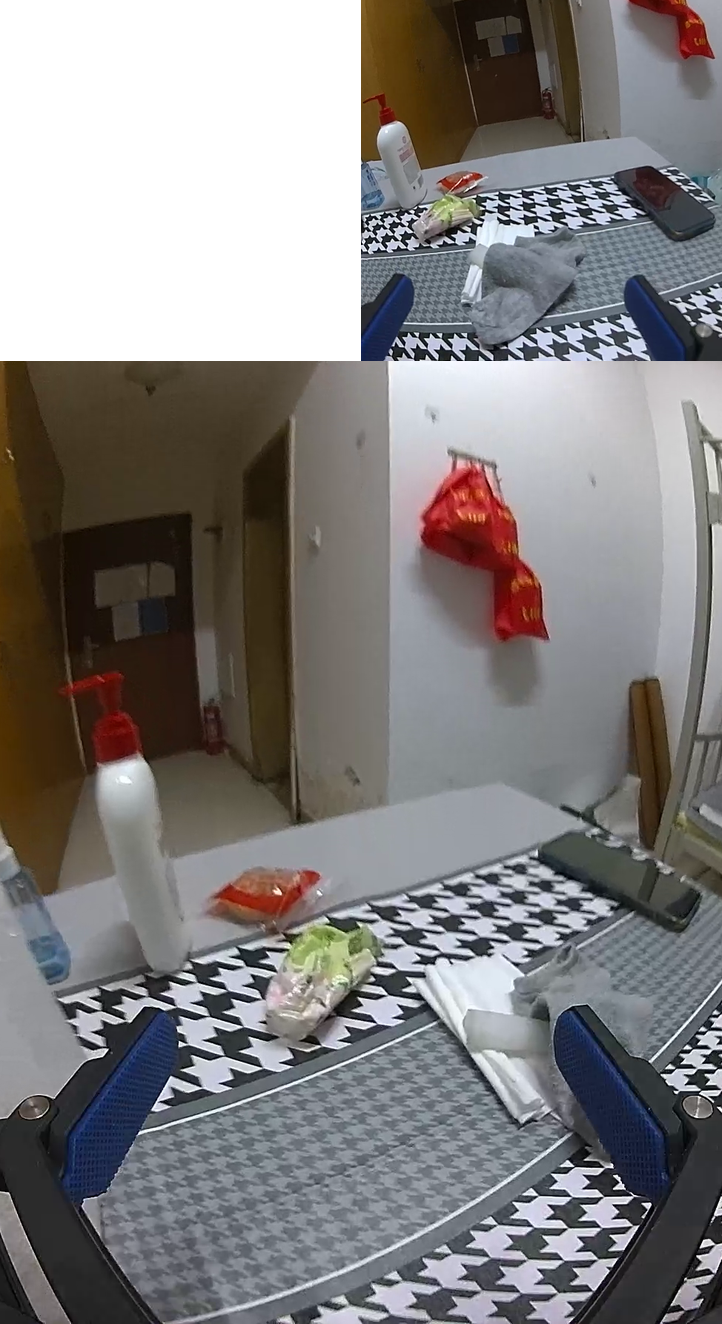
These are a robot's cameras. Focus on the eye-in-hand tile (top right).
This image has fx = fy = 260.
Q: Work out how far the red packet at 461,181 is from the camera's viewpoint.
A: Approx. 41 cm
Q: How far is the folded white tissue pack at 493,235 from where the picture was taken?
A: Approx. 30 cm
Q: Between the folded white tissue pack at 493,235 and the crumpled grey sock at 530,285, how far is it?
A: Approx. 10 cm
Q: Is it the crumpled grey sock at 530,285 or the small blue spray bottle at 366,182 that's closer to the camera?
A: The crumpled grey sock
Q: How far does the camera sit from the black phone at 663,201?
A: Approx. 29 cm
